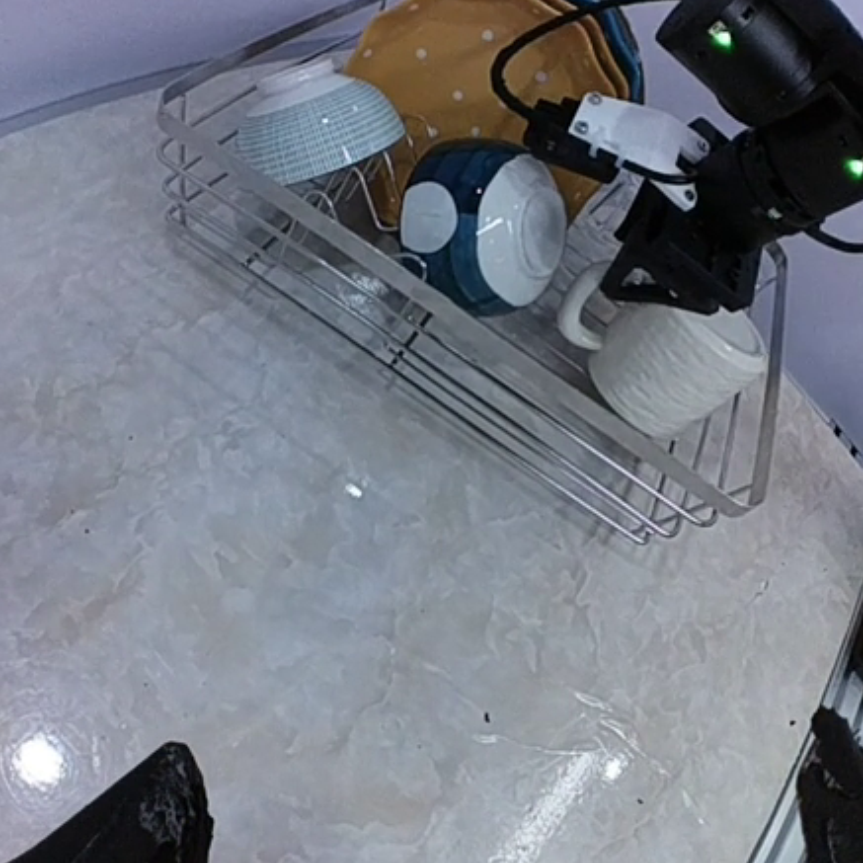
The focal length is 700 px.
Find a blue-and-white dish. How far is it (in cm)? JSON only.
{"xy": [482, 208], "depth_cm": 36.2}
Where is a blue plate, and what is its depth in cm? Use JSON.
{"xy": [623, 50], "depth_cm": 40.9}
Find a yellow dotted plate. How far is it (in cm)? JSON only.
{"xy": [425, 50], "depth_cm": 42.0}
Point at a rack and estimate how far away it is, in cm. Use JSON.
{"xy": [457, 366], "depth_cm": 46.1}
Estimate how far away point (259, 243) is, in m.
0.434
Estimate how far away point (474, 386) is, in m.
0.461
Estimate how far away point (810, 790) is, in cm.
8.9
